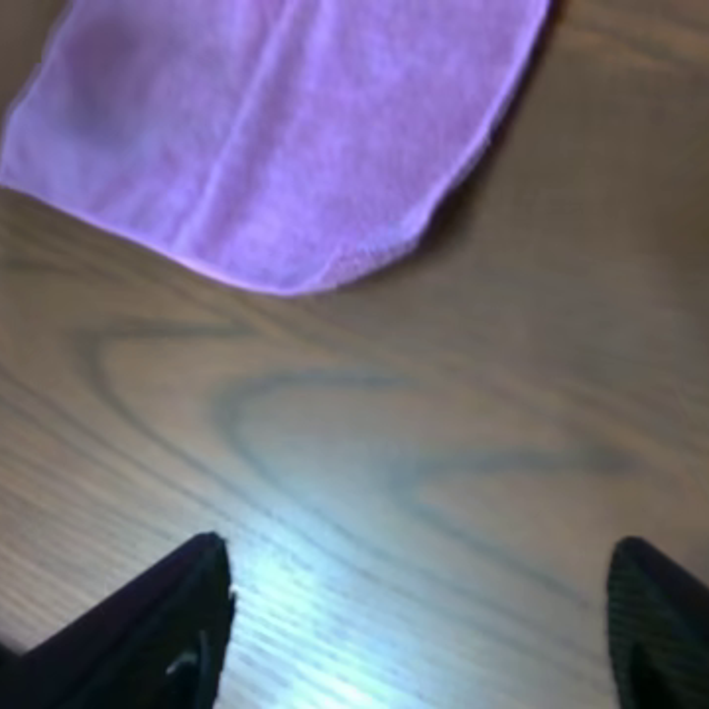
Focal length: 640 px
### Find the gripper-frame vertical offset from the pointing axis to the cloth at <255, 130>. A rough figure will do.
up 4cm

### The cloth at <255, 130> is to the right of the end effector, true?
no

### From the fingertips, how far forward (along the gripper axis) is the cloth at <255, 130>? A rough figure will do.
29cm

